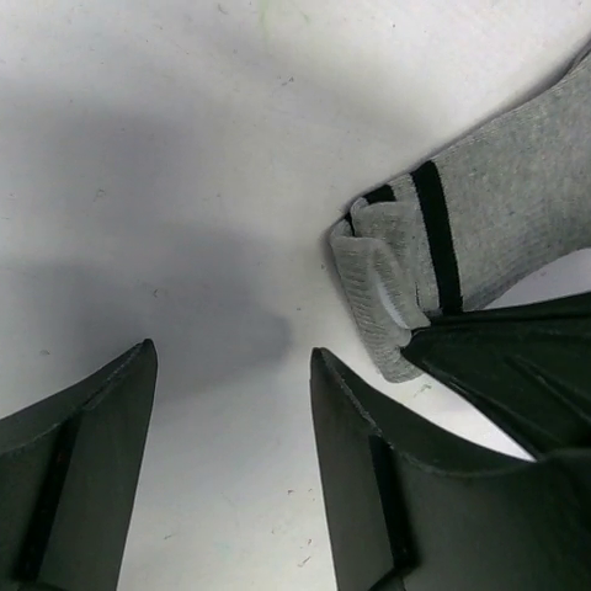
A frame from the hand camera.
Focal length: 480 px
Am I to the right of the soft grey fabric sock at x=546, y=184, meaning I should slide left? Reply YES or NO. NO
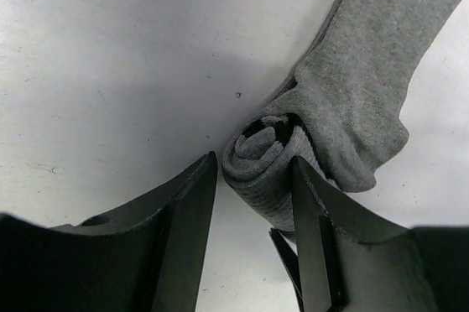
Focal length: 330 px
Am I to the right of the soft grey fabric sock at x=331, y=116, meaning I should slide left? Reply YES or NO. NO
